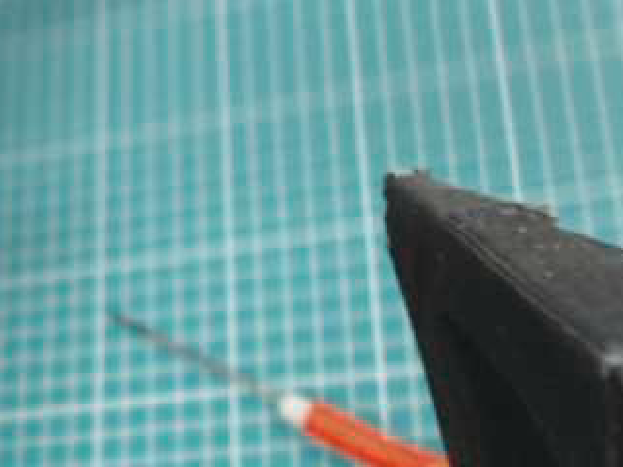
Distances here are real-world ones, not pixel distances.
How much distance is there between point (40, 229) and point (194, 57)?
0.088m

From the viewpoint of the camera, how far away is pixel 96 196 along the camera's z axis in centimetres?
46.2

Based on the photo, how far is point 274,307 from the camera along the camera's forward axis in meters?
0.427

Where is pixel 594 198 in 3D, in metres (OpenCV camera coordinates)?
(0.091, -0.012, 0.408)

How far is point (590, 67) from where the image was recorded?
0.424 metres

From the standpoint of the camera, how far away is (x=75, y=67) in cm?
48.5

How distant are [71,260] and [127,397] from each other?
0.192 feet

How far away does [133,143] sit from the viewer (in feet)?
1.527

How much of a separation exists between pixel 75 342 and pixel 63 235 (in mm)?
43

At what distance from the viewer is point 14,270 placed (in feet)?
1.515

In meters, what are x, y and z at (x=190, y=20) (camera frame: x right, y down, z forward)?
(-0.047, -0.083, 0.477)

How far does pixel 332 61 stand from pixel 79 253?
0.117 metres

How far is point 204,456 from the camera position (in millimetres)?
416

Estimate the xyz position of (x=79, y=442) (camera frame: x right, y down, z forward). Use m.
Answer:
(-0.080, 0.072, 0.430)

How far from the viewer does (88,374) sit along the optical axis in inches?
17.25

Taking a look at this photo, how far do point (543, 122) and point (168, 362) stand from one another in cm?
15.1

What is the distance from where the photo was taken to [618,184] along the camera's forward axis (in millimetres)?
407

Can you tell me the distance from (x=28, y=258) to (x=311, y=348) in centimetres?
11.8
